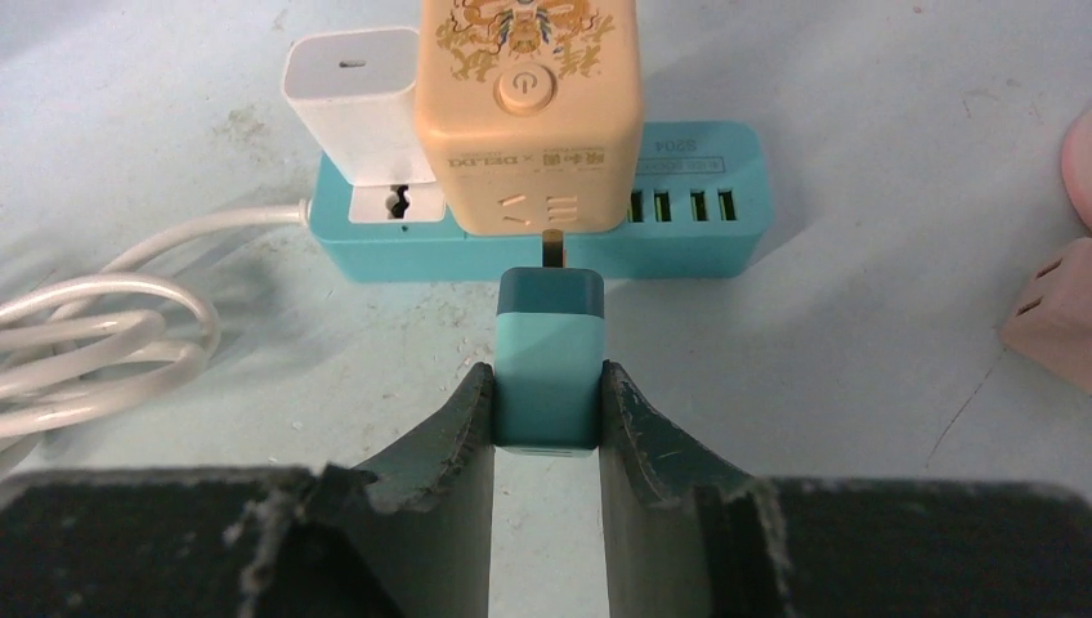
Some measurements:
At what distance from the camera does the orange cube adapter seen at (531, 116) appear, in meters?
0.130m
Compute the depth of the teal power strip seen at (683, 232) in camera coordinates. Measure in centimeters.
18.4cm
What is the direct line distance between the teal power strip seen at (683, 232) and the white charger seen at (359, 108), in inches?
4.2in
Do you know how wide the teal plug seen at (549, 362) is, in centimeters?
2.6cm
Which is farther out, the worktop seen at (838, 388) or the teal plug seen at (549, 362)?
the worktop
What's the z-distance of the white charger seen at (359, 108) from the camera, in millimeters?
158mm
